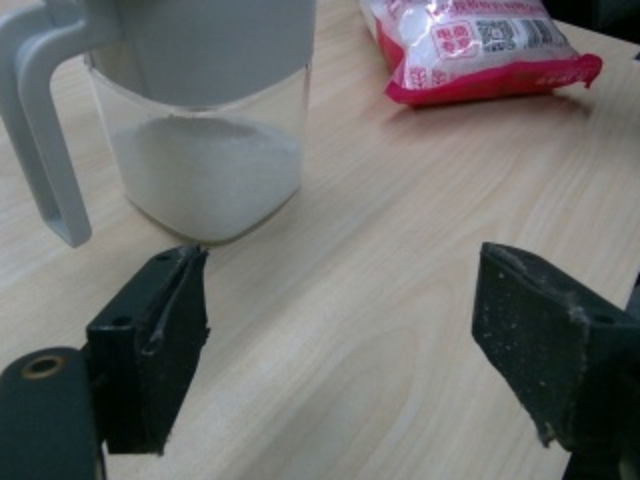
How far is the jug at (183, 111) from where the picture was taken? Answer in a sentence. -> I'd say 5.6 inches.
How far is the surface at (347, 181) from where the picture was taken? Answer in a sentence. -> I'd say 9.1 inches.
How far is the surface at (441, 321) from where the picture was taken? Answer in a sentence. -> I'd say 6.9 inches.
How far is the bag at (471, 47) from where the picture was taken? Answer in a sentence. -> I'd say 10.3 inches.
